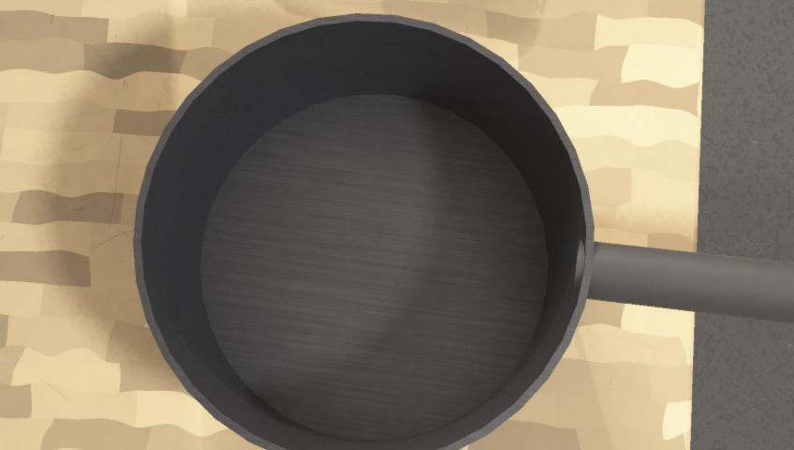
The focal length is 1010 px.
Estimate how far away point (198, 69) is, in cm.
48.2
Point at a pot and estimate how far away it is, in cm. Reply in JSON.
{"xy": [386, 241], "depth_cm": 46.4}
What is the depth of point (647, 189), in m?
0.469
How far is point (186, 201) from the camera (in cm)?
42.8
